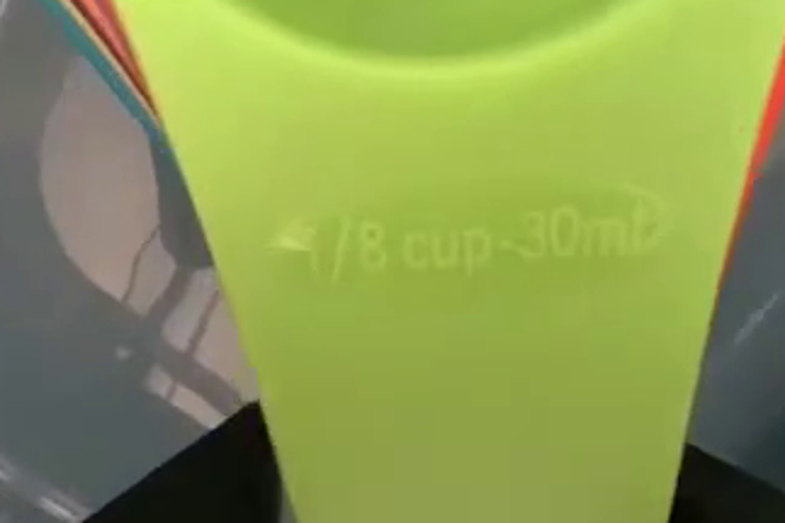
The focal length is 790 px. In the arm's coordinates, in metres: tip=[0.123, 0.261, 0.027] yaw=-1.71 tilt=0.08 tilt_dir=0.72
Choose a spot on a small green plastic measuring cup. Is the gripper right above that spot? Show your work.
Small green plastic measuring cup: at (465, 276)
Going straight down, the gripper lands at: (432, 443)
Offset right in the picture ≈ 0.001 m
Offset up in the picture ≈ 0.035 m
Picture right, in the arm's axes = (cos(yaw), sin(yaw)) = (cos(-1.71), sin(-1.71)) = (-0.139, -0.990)
Picture up, in the arm's axes = (-sin(yaw), cos(yaw)) = (0.990, -0.139)
Move = offset right × picture right + offset up × picture up = 0.001 × (-0.139, -0.990) + 0.035 × (0.990, -0.139) = (0.035, -0.006) m
New position = tip + move = (0.123, 0.261) + (0.035, -0.006) = (0.158, 0.255) m
Length of the move = √(0.035² + (-0.006)²) = 0.036 m
Lined up (within 0.02 m)? 0.036 ≥ 0.02, so no
